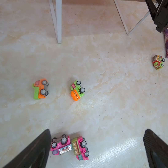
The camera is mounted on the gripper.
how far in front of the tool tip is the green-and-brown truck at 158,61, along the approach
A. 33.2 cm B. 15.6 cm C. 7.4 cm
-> A
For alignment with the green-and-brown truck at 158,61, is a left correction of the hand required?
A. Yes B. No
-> B
